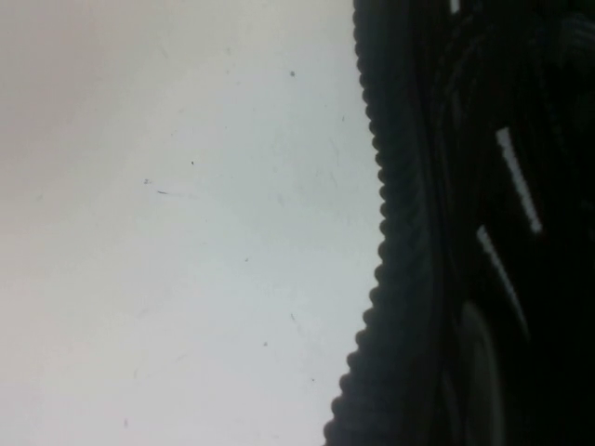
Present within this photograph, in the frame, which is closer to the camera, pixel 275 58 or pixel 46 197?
pixel 46 197

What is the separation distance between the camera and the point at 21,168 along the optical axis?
0.335 m

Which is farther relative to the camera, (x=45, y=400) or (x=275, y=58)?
(x=275, y=58)

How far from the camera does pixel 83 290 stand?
1.087 feet

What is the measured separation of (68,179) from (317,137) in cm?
16.6

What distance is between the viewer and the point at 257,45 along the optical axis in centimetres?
39.2

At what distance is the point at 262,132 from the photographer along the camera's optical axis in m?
0.381

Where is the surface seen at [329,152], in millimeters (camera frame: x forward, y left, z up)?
(393, -28, 54)

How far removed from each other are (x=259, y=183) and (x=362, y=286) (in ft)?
0.324

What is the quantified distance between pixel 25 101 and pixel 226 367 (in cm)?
20.3

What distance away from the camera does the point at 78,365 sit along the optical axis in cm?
32.2

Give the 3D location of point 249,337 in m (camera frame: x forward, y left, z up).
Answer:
(0.351, 0.025, -0.068)

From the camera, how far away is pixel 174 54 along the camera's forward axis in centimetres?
37.4

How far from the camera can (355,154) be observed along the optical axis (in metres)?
0.398

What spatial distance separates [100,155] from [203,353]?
0.138m

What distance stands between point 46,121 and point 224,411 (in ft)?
0.678

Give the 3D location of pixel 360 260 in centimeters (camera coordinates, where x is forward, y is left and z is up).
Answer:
(38.4, -4.9, -2.1)

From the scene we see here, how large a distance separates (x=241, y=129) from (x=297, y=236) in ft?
0.268

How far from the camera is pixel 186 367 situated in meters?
0.336

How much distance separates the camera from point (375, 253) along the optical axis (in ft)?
1.274

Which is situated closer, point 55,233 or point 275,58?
point 55,233
